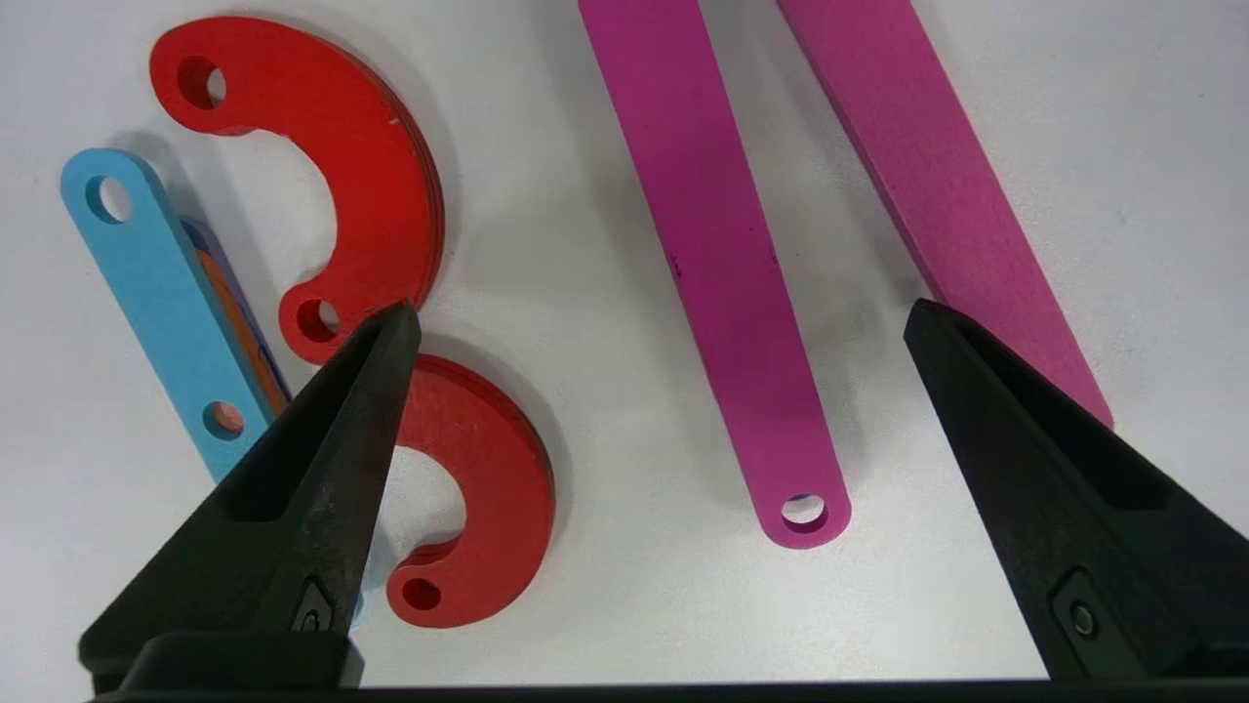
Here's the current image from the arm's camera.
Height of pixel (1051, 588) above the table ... 59 mm
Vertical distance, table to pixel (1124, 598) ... 69 mm
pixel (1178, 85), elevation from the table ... 0 mm
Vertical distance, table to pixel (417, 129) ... 0 mm
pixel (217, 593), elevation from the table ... 81 mm
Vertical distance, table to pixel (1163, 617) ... 74 mm
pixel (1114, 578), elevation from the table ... 68 mm
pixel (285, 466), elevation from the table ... 63 mm
